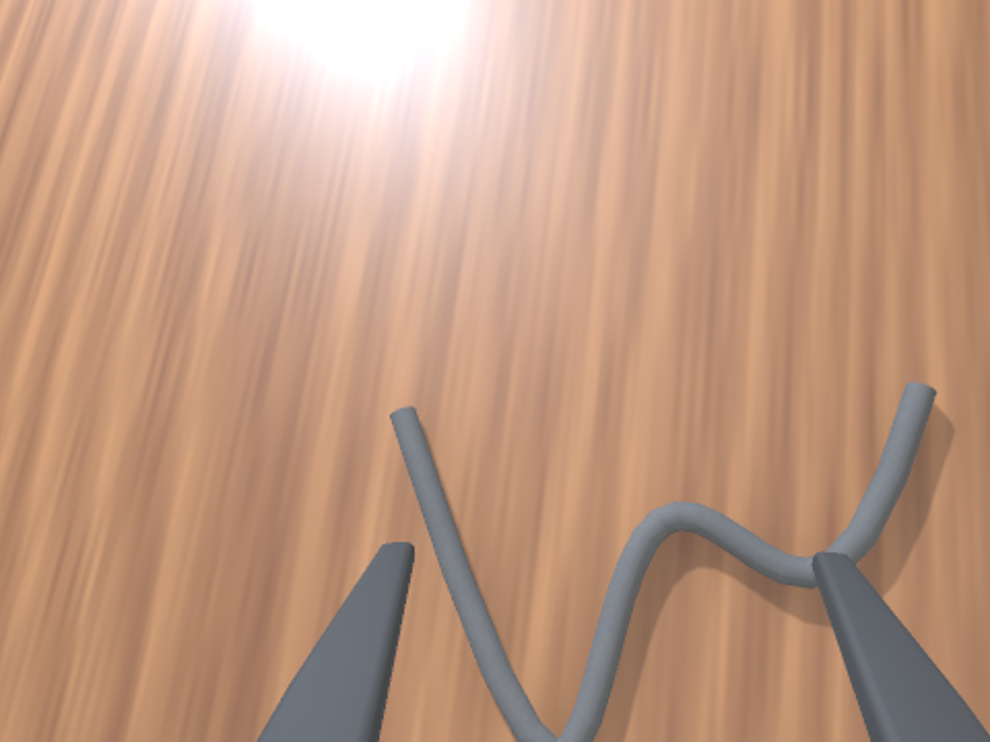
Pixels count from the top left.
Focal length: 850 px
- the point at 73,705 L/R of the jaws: left
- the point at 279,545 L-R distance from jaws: left by 72mm
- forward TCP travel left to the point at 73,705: 28mm
